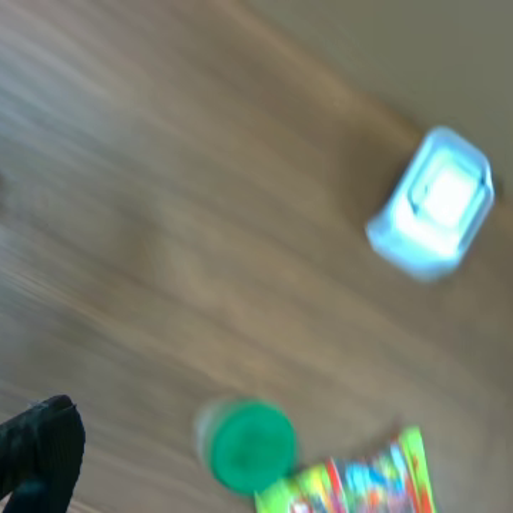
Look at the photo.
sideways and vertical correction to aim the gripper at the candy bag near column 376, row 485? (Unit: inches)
2.0 inches to the right, 12.7 inches down
